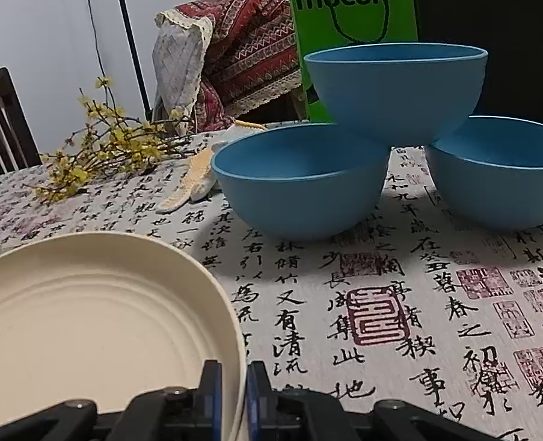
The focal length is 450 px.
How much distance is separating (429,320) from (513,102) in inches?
16.28

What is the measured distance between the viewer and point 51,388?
0.170 meters

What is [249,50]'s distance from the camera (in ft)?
3.722

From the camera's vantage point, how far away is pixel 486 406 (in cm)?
20.0

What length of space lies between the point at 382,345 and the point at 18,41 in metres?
1.588

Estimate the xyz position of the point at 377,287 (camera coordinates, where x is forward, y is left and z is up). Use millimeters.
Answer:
(309, -76, -46)

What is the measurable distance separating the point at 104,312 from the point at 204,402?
0.121 meters

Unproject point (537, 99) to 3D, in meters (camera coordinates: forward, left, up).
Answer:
(0.503, -0.353, 0.167)

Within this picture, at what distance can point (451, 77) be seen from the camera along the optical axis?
11.06 inches

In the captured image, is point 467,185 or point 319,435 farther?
point 467,185

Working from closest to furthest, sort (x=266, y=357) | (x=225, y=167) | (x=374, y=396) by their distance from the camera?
1. (x=374, y=396)
2. (x=266, y=357)
3. (x=225, y=167)

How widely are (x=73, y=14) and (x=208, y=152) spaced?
62.06 inches

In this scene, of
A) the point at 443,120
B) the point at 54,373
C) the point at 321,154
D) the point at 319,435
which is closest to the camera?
the point at 319,435

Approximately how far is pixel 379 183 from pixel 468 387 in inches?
6.96

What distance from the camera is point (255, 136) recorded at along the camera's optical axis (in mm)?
432

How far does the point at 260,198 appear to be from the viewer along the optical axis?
0.330 meters

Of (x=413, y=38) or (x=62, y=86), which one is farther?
(x=62, y=86)

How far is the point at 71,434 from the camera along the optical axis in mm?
68

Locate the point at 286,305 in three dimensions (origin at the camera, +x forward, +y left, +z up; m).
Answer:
(0.303, -0.011, -0.058)

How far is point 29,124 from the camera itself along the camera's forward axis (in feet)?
4.463

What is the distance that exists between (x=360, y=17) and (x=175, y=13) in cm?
82.4

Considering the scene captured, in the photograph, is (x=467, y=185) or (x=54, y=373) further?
(x=467, y=185)

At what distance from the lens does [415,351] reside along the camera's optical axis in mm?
246
